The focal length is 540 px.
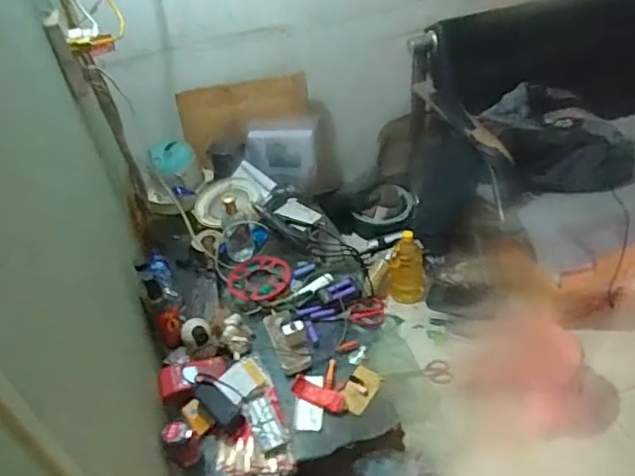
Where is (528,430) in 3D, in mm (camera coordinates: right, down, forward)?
(551, 502, 1473)

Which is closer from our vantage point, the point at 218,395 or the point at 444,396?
the point at 218,395

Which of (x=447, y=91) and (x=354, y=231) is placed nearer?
(x=447, y=91)

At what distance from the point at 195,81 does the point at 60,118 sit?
76.5cm

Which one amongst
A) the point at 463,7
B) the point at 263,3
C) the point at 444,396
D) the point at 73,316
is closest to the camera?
the point at 73,316

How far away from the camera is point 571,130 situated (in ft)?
5.38

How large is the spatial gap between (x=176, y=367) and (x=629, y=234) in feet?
4.45

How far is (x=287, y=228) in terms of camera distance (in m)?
1.56

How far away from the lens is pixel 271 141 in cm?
182.7

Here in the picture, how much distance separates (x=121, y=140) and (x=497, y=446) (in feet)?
4.24

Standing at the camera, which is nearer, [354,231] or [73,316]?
[73,316]

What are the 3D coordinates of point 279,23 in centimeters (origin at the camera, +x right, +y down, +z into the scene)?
(-13.1, -73.3, 183.8)

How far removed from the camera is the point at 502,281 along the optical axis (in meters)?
1.90

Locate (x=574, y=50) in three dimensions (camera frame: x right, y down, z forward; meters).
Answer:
(1.007, -0.736, 2.173)

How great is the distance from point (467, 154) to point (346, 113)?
0.48 m

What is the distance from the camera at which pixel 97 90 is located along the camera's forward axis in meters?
1.30

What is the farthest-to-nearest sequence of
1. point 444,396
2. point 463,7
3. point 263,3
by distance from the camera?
point 463,7 → point 263,3 → point 444,396

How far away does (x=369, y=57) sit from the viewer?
2.02m

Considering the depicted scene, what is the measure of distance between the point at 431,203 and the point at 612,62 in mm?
896

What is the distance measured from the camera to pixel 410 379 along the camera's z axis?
1625 mm

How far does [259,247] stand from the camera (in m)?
1.65

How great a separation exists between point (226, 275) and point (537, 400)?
90.9 cm

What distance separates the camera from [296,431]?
1.19 metres
